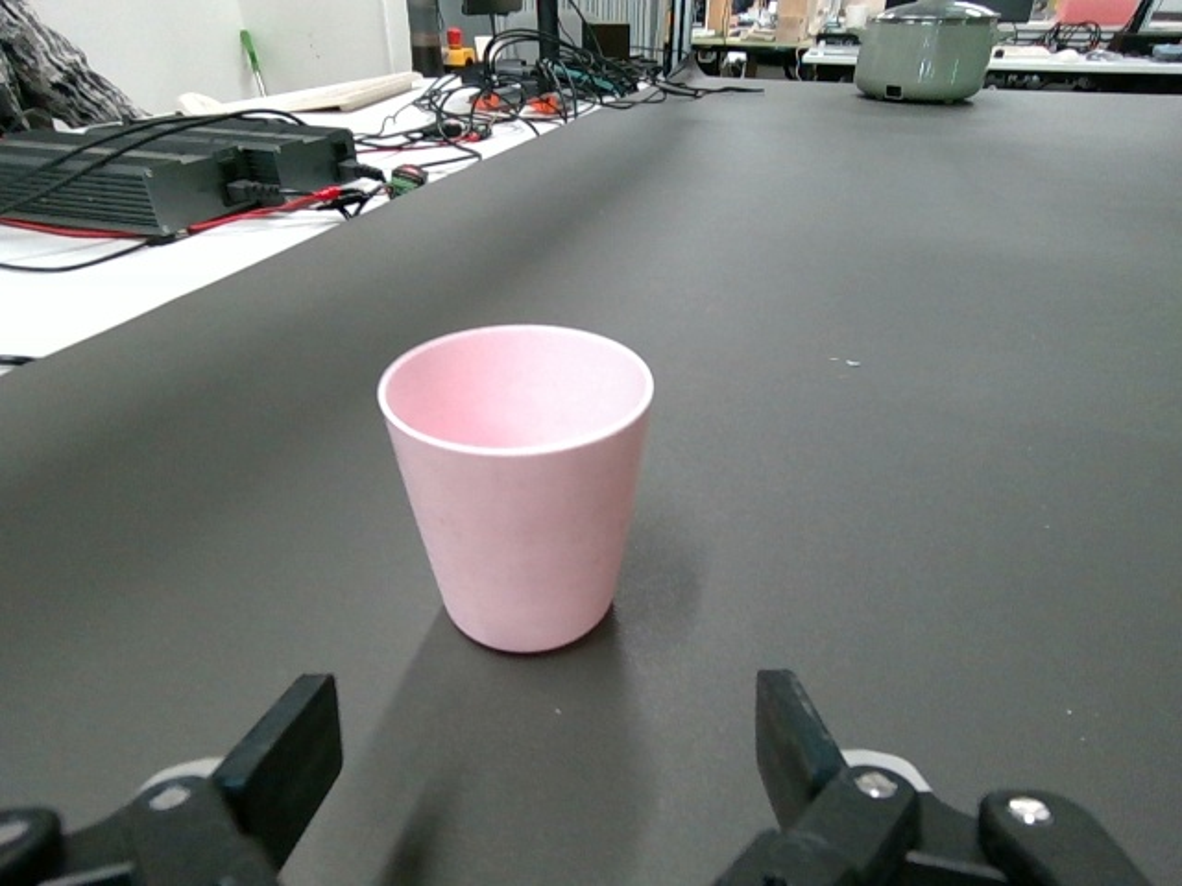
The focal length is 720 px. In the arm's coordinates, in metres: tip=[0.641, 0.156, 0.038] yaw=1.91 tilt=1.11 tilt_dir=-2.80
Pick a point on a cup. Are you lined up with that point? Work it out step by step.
Cup: pixel (519, 423)
Where the gripper would land if lowered straight down: (558, 803)
Offset right in the picture ~ -0.014 m
Offset up in the picture ~ 0.101 m
Picture right, in the arm's axes = (cos(yaw), sin(yaw)) = (cos(1.91), sin(1.91)) = (-0.333, 0.943)
Picture up, in the arm's axes = (-sin(yaw), cos(yaw)) = (-0.943, -0.333)
Move = offset right * picture right + offset up * picture up = -0.014 * (-0.333, 0.943) + 0.101 * (-0.943, -0.333) = (-0.091, -0.047) m
Target = tip + move = (0.641, 0.156) + (-0.091, -0.047) = (0.550, 0.109) m
Distance to move = sqrt((-0.091)**2 + (-0.047)**2) = 0.102 m
Lined up (within 0.02 m)? 0.102 >= 0.02, so no
